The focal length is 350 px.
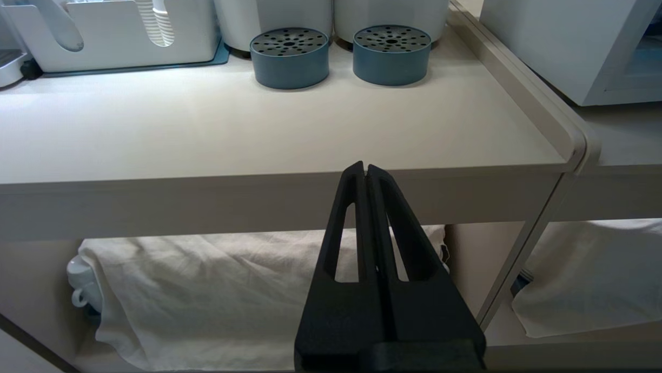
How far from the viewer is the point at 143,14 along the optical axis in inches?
21.71

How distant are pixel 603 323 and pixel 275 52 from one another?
874 millimetres

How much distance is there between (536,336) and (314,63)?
71.8cm

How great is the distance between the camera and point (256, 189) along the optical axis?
0.40 meters

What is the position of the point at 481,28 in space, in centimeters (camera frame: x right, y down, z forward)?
(26.8, -28.1, 63.4)

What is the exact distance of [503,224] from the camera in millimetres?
523

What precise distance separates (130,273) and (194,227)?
36.2 centimetres

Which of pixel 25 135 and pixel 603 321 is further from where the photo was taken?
pixel 603 321

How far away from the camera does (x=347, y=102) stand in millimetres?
498

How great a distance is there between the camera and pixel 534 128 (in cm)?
43.6

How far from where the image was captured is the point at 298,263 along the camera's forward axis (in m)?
0.69

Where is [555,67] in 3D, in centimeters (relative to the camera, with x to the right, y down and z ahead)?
(30.8, -16.3, 48.5)

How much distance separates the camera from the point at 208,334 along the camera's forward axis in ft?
2.44

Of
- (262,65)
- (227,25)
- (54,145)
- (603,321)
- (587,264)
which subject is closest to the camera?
(54,145)

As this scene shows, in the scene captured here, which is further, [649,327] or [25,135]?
[649,327]

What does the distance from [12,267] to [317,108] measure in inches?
23.13

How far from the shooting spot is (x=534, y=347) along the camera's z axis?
75.2 centimetres

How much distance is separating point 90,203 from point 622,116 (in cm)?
66.4

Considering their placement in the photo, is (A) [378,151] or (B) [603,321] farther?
(B) [603,321]

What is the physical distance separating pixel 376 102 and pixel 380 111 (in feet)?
0.08

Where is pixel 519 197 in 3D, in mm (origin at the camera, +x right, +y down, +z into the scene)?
(226, 14, 424)

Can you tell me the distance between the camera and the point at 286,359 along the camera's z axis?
728mm

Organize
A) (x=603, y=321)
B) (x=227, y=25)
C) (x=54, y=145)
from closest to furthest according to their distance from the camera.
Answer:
(x=54, y=145), (x=227, y=25), (x=603, y=321)
